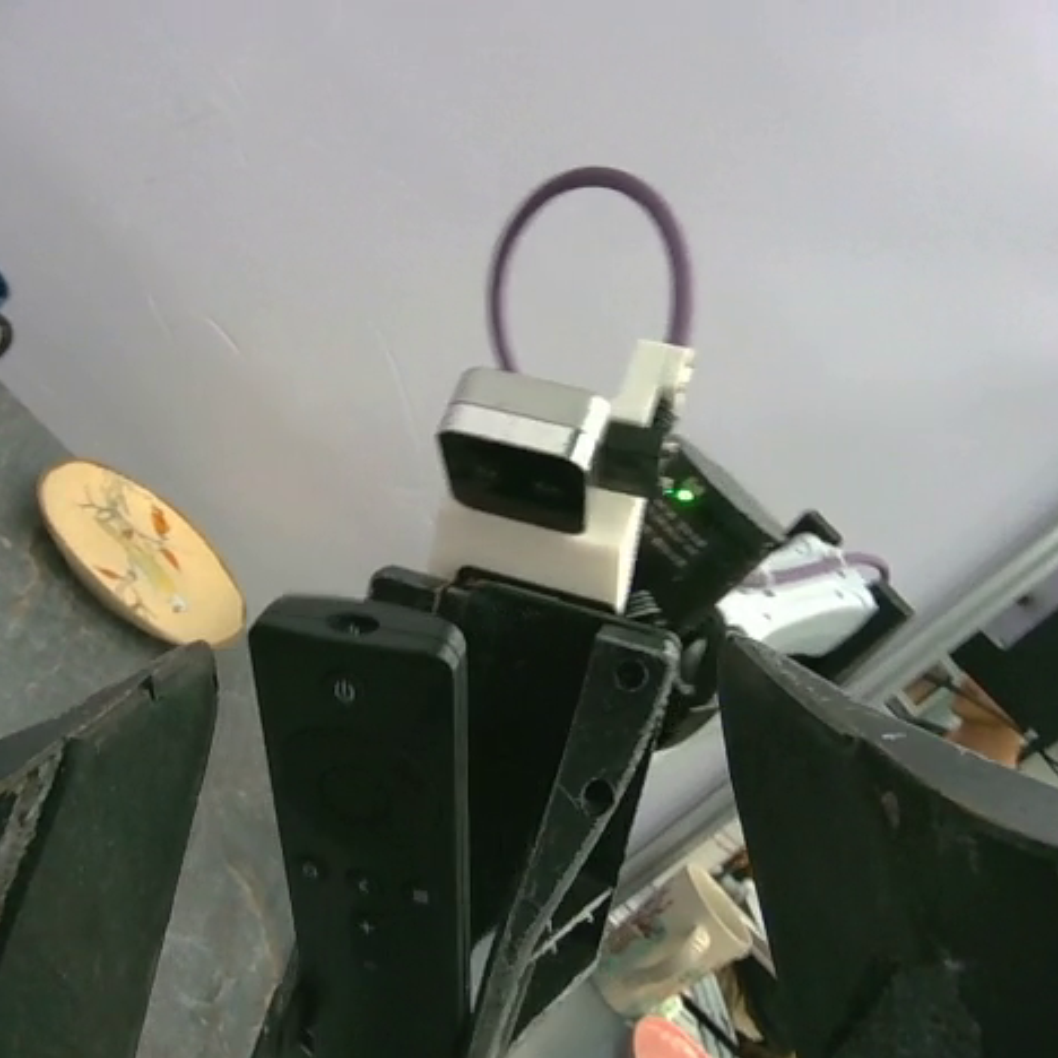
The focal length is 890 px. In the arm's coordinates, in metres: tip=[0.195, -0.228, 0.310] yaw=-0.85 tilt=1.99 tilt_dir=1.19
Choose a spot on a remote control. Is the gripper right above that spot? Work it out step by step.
Remote control: at (360, 679)
Spot straight below the gripper: (442, 680)
Gap right in the image ≈ -0.009 m
Gap up in the image ≈ 0.002 m
Image right, in the arm's axes = (cos(yaw), sin(yaw)) = (cos(-0.85), sin(-0.85)) = (0.660, -0.751)
Image up, in the arm's axes = (-sin(yaw), cos(yaw)) = (0.751, 0.660)
Move = gap right * image right + gap up * image up = -0.009 * (0.660, -0.751) + 0.002 * (0.751, 0.660) = (-0.004, 0.008) m
Target = tip + move = (0.195, -0.228) + (-0.004, 0.008) = (0.191, -0.220) m
Distance to move = sqrt((-0.004)^2 + 0.008^2) = 0.009 m
Lined up (within 0.02 m)? 0.009 < 0.02, so yes
